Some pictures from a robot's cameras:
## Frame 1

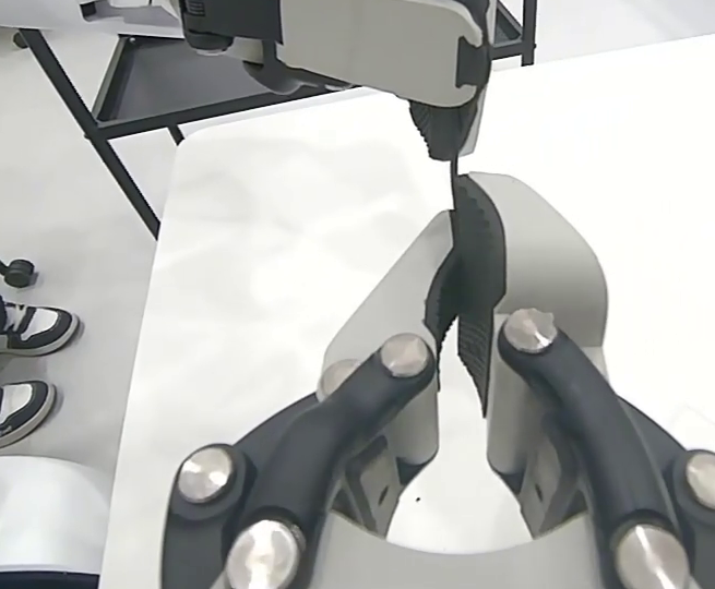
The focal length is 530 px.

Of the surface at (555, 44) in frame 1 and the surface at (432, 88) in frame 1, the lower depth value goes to the surface at (432, 88) in frame 1.
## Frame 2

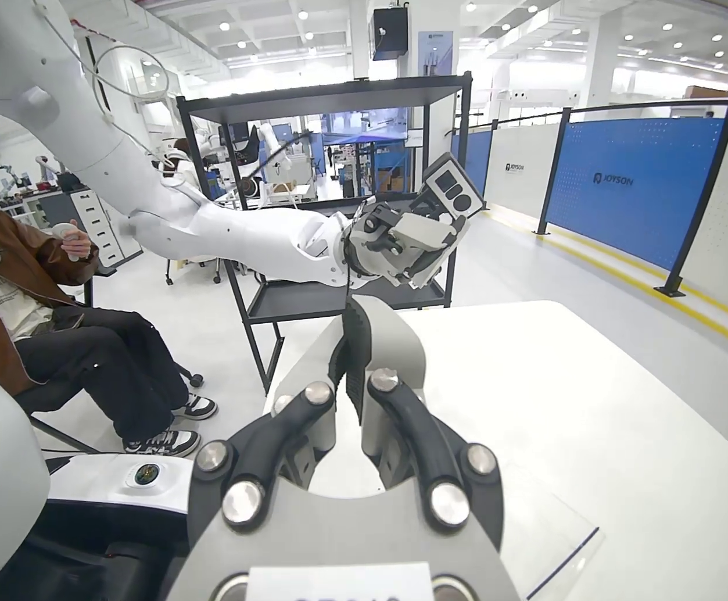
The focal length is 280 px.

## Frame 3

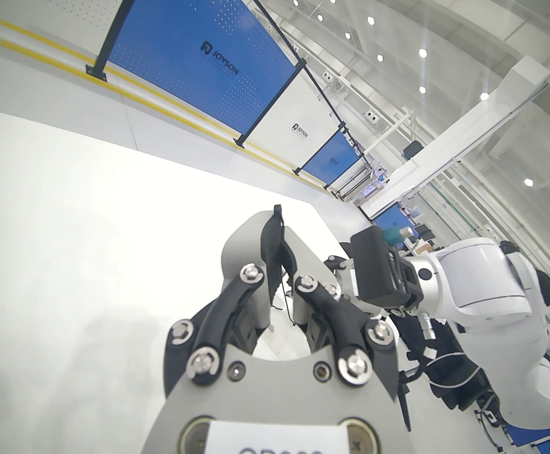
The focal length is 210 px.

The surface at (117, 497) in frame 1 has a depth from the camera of 32 centimeters.
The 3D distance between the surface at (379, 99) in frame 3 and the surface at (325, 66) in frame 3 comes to 156 centimeters.
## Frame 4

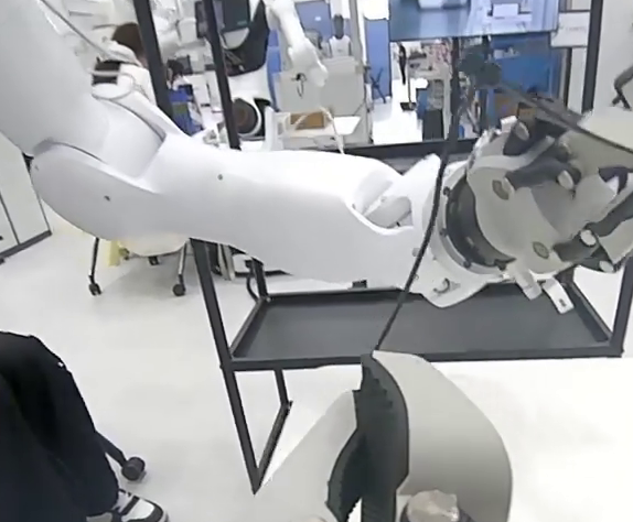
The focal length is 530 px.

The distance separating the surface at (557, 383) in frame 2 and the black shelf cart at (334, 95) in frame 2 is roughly 74 centimeters.
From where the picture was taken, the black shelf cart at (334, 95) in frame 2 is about 65 centimeters away.
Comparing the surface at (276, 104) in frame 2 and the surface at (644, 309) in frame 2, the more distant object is the surface at (644, 309) in frame 2.
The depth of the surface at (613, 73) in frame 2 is 351 centimeters.
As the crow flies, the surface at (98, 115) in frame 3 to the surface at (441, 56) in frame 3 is 564 centimeters.
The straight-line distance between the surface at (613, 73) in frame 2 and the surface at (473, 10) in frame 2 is 208 centimeters.
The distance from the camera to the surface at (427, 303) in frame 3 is 23 centimeters.
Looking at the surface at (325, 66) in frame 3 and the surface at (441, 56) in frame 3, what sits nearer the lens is the surface at (441, 56) in frame 3.
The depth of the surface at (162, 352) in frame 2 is 81 centimeters.
